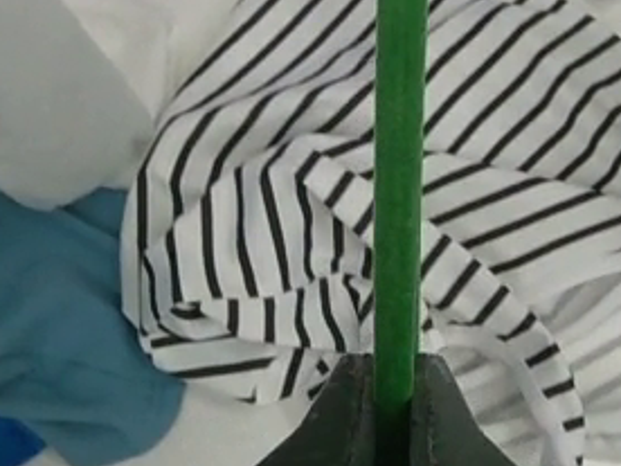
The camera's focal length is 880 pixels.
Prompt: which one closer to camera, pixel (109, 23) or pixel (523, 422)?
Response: pixel (523, 422)

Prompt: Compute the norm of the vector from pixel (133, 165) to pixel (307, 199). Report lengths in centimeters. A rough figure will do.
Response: 11

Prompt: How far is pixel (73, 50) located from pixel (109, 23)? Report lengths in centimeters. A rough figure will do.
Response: 16

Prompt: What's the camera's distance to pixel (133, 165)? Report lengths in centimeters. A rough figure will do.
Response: 48

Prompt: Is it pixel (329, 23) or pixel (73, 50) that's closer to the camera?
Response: pixel (73, 50)

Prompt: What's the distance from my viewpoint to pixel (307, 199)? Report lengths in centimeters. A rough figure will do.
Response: 43

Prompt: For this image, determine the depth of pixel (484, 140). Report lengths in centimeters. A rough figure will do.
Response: 48

